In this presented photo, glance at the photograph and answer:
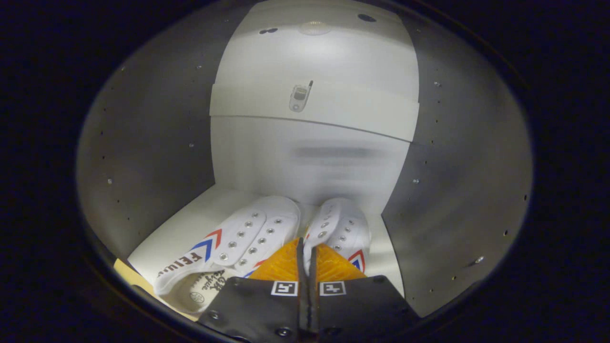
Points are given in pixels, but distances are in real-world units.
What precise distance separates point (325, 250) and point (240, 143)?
0.722 ft

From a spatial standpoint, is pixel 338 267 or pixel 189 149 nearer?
pixel 338 267

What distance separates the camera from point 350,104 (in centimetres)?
18.6

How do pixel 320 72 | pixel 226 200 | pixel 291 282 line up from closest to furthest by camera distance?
pixel 291 282 < pixel 320 72 < pixel 226 200

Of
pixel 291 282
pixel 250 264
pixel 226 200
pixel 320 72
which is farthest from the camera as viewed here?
pixel 226 200

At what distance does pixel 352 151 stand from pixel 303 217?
5.33 inches

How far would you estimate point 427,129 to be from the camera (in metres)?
0.145

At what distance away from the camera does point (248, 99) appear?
20.1 cm

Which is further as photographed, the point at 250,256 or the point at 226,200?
the point at 226,200

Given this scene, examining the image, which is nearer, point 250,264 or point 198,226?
point 250,264

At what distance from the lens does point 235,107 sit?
0.685 ft

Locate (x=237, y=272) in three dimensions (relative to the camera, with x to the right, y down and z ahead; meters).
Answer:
(-0.062, 0.094, 0.100)

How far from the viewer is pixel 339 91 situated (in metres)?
0.181

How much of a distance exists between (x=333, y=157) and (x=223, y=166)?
20.2cm

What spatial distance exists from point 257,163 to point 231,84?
168 mm

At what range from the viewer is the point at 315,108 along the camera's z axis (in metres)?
0.197

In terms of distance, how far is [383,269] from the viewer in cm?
14.9

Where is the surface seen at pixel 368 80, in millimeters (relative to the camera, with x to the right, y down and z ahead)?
(83, -156, 166)

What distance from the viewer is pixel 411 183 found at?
0.178 m

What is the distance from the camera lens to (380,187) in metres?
0.232

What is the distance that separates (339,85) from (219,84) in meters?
0.202

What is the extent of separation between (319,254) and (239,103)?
0.255 meters

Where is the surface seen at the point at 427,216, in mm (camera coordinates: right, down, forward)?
(126, 47, 126)
